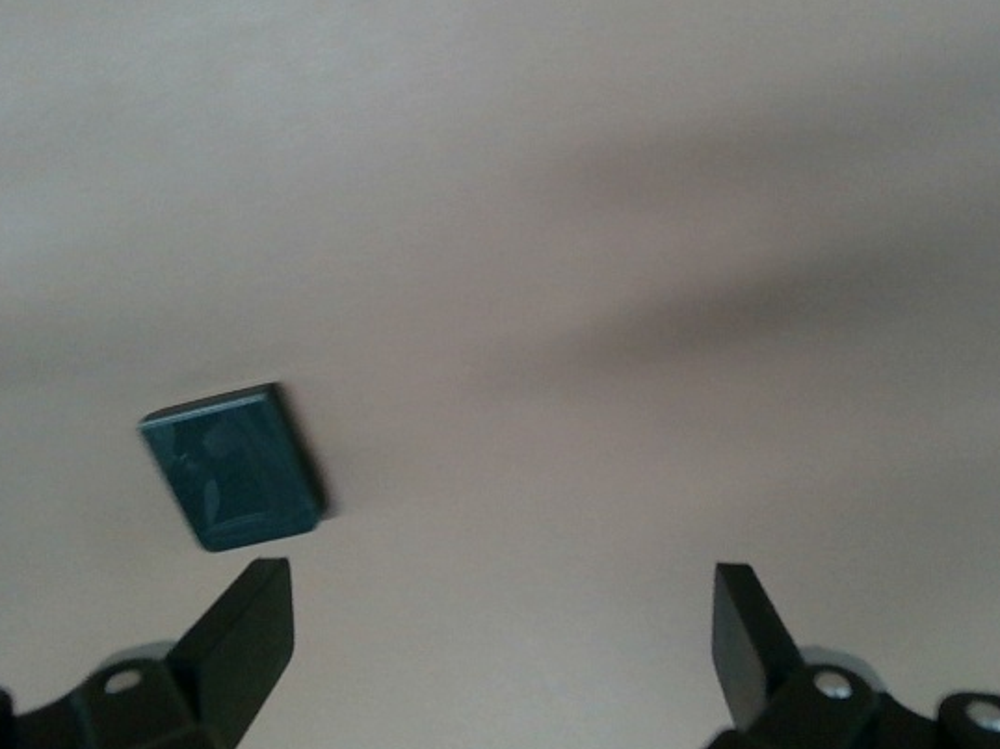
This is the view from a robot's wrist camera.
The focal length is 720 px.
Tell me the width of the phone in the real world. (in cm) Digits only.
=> 7.7
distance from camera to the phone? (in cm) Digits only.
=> 38.0
